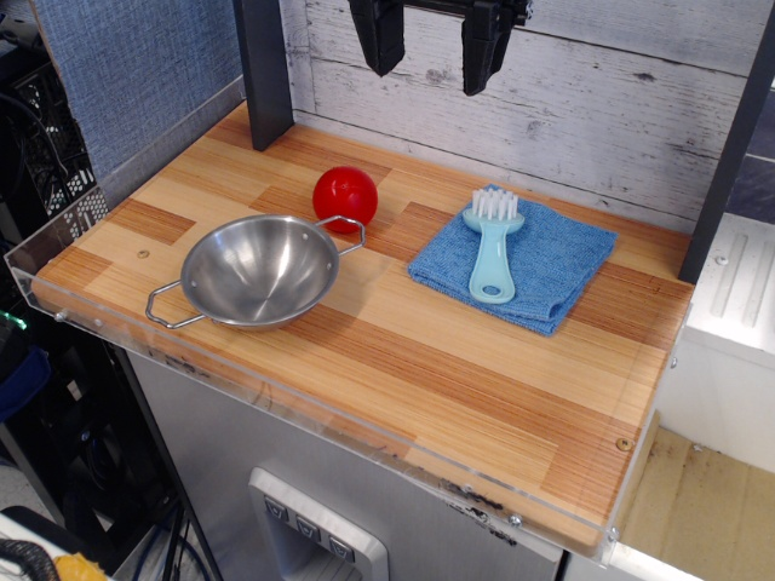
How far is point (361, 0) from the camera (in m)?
0.370
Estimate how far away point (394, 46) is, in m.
0.403
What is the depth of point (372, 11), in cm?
37.2
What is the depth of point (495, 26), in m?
0.349
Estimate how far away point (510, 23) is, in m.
0.348
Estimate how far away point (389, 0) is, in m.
0.373
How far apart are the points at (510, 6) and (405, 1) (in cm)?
5.7
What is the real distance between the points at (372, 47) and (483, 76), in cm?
6.3
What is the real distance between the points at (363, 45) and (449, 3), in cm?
5.5
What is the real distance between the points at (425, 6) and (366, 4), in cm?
3.0
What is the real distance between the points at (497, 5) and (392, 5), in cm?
6.8
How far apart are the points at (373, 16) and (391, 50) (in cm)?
3.0
